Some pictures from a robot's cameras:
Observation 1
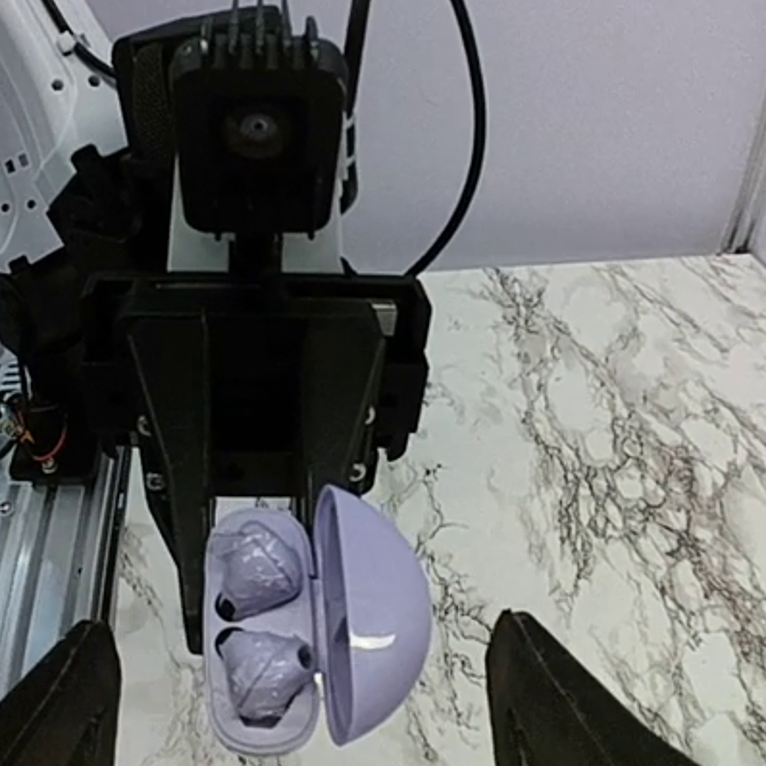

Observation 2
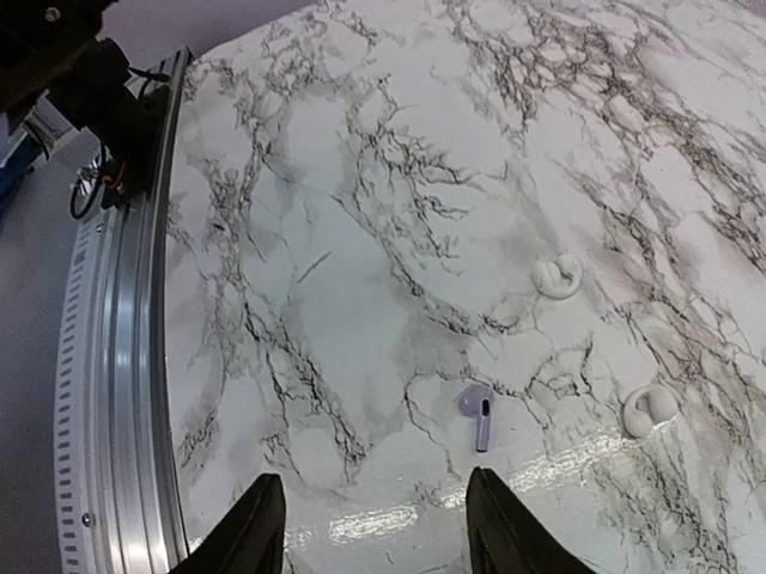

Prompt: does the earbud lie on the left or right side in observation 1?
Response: left

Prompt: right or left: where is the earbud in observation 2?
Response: right

